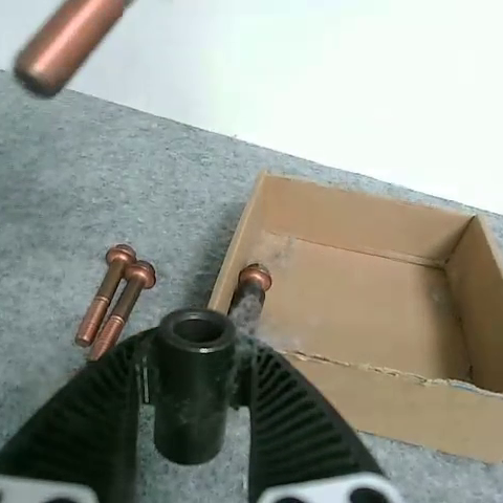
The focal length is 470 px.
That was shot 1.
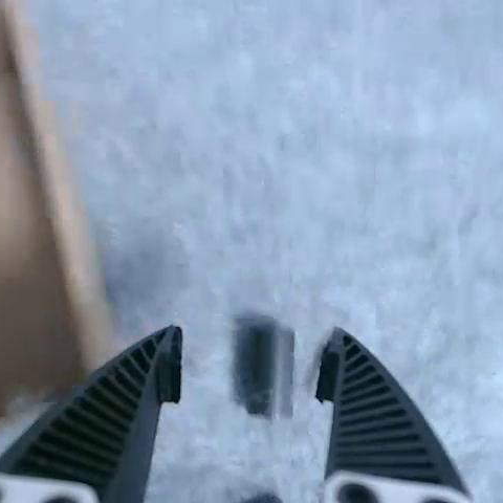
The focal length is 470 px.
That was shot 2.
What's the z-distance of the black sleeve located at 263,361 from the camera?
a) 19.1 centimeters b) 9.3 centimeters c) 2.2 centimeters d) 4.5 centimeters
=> a
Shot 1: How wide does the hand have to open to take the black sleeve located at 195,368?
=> 2.4 centimeters.
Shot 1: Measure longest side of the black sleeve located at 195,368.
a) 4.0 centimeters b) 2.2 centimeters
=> a
